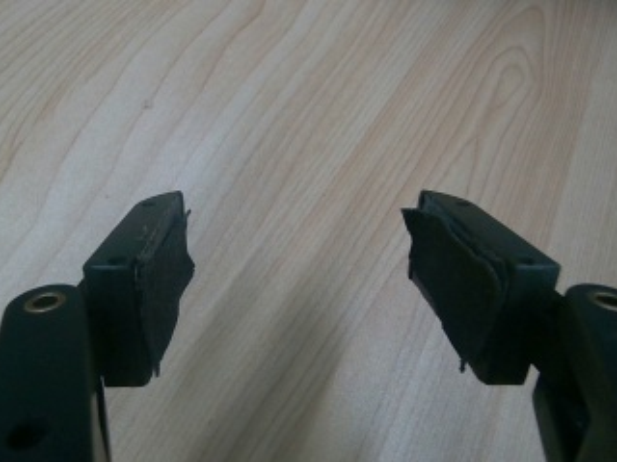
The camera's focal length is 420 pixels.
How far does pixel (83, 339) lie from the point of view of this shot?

2.3 in

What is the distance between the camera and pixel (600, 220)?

6.6 in

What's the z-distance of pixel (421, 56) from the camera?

7.5 in

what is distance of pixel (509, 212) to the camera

6.3 in

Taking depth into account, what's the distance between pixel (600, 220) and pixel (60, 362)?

7.3 in

